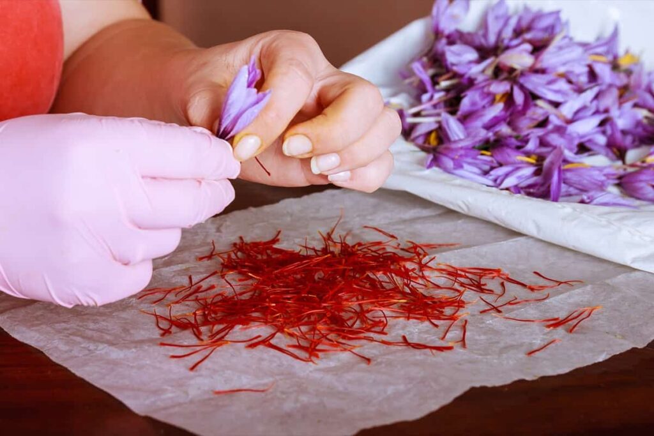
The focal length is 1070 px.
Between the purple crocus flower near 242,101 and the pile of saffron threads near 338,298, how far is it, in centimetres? 10.2 centimetres
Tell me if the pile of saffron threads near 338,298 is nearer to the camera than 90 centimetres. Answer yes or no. yes
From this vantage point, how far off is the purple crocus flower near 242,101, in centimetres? 46.4 centimetres
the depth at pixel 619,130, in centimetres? 67.0 centimetres
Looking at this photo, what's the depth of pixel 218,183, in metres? 0.482 metres
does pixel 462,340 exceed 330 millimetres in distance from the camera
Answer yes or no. yes
